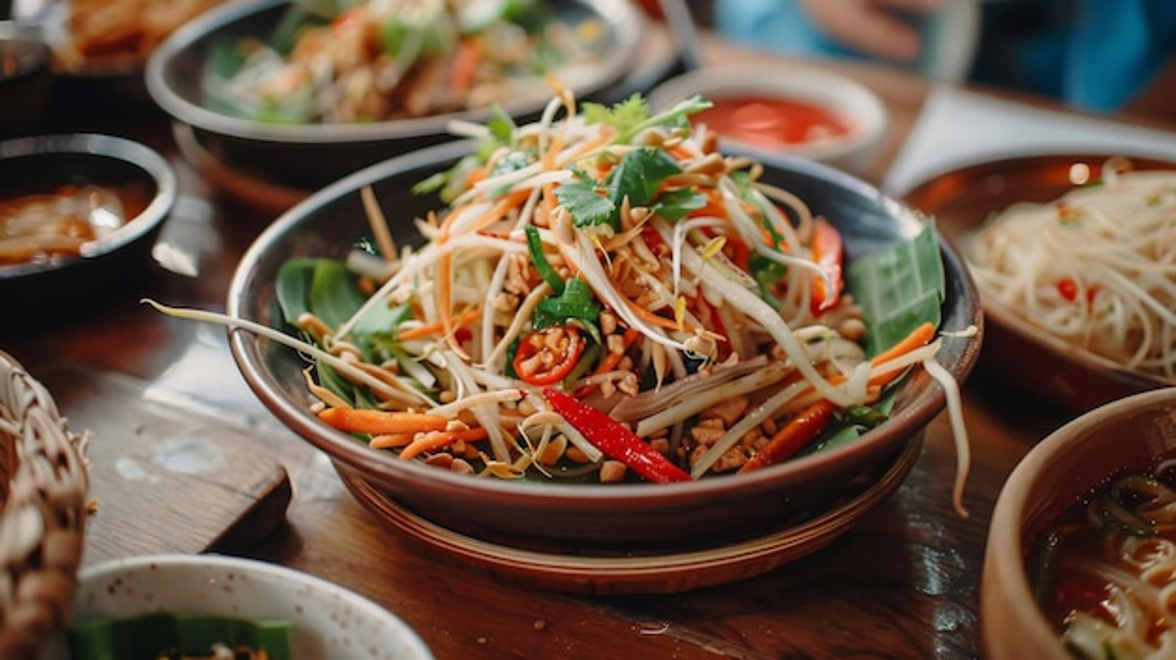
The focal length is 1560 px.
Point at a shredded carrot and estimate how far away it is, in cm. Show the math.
Position in the image: (380, 420)
Opposite edges: (320, 418), (448, 424)
Size in the image = √((448 − 320)² + (424 − 418)²) = 128 px
Physical size ≈ 4.0 cm
Depth = focal length × physical size / size in the image = 1560 × 4.0 / 128 = 48.8 cm
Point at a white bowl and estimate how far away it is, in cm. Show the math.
Position in the image: (791, 89)
Opposite edges: (658, 85), (885, 128)
Size in the image = √((885 − 658)² + (128 − 85)²) = 231 px
Physical size ≈ 11.5 cm
Depth = focal length × physical size / size in the image = 1560 × 11.5 / 231 = 77.7 cm
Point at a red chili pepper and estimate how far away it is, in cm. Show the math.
Position in the image: (615, 439)
Opposite edges: (543, 392), (688, 480)
Size in the image = √((688 − 543)² + (480 − 392)²) = 170 px
Physical size ≈ 5.2 cm
Depth = focal length × physical size / size in the image = 1560 × 5.2 / 170 = 47.7 cm
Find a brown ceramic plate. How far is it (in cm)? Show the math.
Position in the image: (647, 557)
Opposite edges: (365, 506), (900, 484)
Size in the image = √((900 − 365)² + (506 − 484)²) = 535 px
Physical size ≈ 15.8 cm
Depth = focal length × physical size / size in the image = 1560 × 15.8 / 535 = 46.1 cm
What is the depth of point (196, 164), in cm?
73.0
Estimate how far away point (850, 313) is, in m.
0.54
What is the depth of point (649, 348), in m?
0.50
